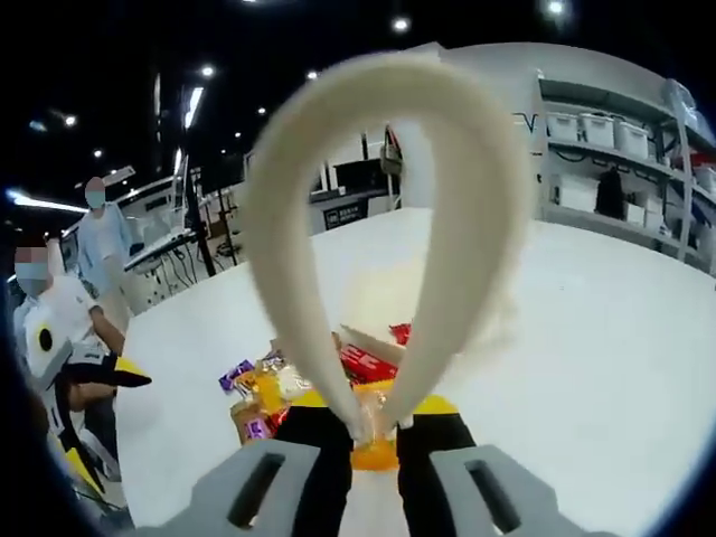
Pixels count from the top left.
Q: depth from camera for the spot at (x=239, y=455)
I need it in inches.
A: 1.7 inches.
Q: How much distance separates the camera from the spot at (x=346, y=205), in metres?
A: 2.274 metres.
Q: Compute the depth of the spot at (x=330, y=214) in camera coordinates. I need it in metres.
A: 2.170 metres.
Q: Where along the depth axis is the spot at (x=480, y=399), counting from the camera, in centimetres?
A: 16.7 centimetres.
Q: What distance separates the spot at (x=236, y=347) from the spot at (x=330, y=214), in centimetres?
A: 204.5 centimetres.
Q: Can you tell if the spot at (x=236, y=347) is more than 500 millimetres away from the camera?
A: No.
